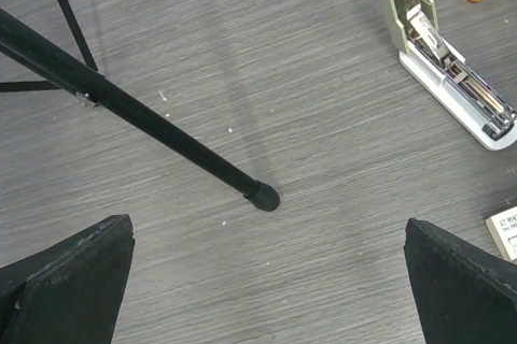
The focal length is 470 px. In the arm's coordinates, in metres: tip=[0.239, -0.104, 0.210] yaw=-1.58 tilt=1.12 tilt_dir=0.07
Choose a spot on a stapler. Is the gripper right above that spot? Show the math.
Stapler: pixel (442, 55)
Spot straight below the gripper: (317, 259)
Error right in the picture ≈ 0.092 m
Error up in the picture ≈ 0.134 m
Picture right, in the arm's axes = (cos(yaw), sin(yaw)) = (cos(-1.58), sin(-1.58)) = (-0.009, -1.000)
Picture up, in the arm's axes = (-sin(yaw), cos(yaw)) = (1.000, -0.009)
Move = error right × picture right + error up × picture up = 0.092 × (-0.009, -1.000) + 0.134 × (1.000, -0.009) = (0.133, -0.093) m
Target = tip + move = (0.239, -0.104) + (0.133, -0.093) = (0.372, -0.197) m
Length of the move = √(0.133² + (-0.093)²) = 0.162 m
Lined up (within 0.02 m)? 0.162 ≥ 0.02, so no
